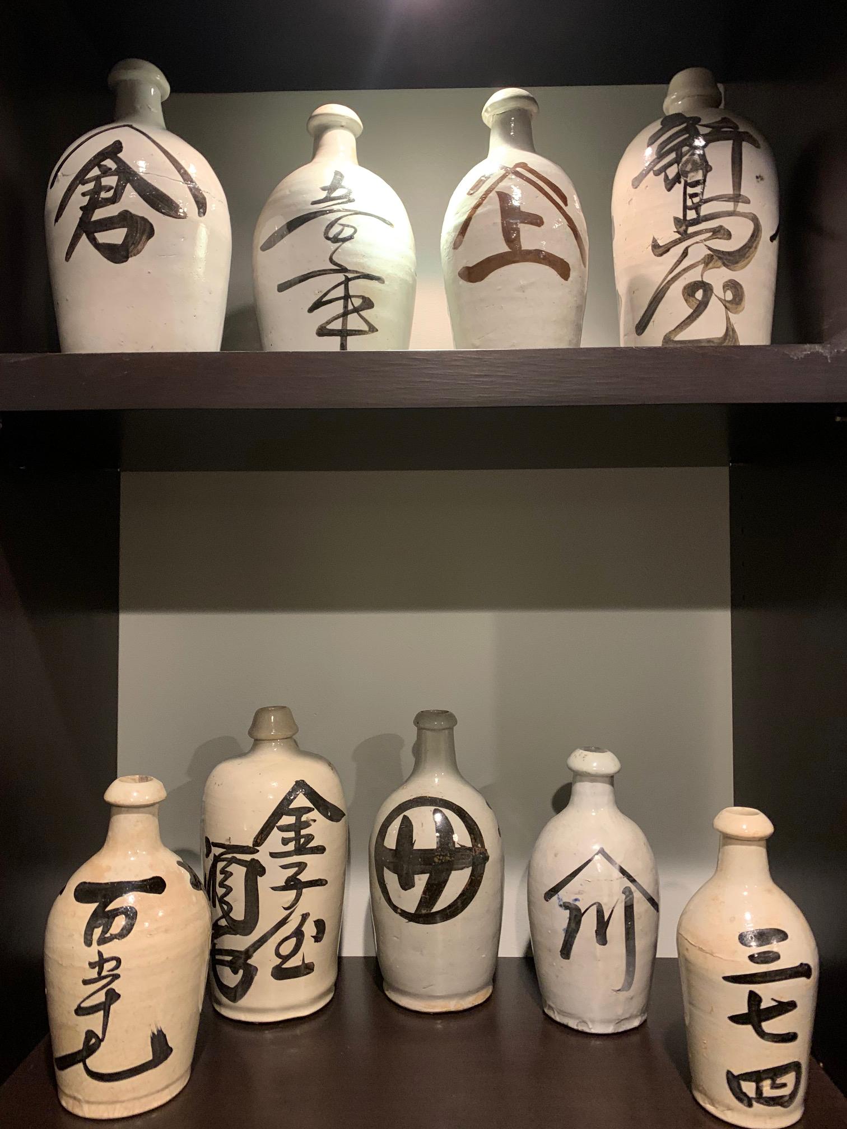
Q: Measure how far the tall narrow bottle located at [274, 875] and the bottle with circle and cross mark located at [437, 881] are from each other.
a: 14 centimetres
b: 21 centimetres
c: 32 centimetres
d: 9 centimetres
A: a: 14 centimetres
Q: Checking: how far is the spot at [450, 133] from the ceramic sake bottle located at [125, 965]?
a: 162 centimetres
b: 84 centimetres
A: b: 84 centimetres
Q: As seen in the photo, which lies farther from the camera: the spot at [721, 38] or the ceramic sake bottle located at [125, 965]?
a: the ceramic sake bottle located at [125, 965]
b: the spot at [721, 38]
A: b: the spot at [721, 38]
